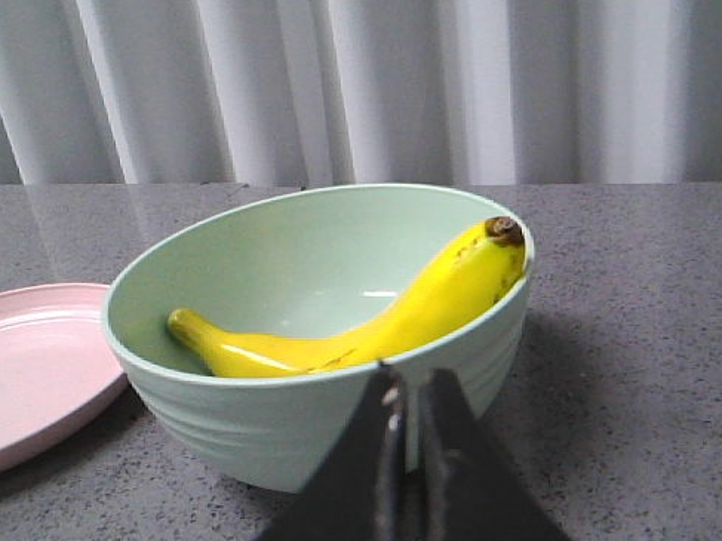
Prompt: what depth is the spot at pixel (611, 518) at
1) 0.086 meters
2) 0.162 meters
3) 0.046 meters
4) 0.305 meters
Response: 4

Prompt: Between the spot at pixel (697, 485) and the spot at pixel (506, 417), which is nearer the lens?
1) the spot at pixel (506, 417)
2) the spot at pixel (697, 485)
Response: 2

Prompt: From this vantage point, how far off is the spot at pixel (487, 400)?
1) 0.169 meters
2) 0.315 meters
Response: 2

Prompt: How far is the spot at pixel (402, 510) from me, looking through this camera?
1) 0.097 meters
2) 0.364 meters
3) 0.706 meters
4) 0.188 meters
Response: 1

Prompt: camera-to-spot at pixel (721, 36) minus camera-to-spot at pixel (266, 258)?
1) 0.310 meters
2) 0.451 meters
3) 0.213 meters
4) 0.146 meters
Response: 4

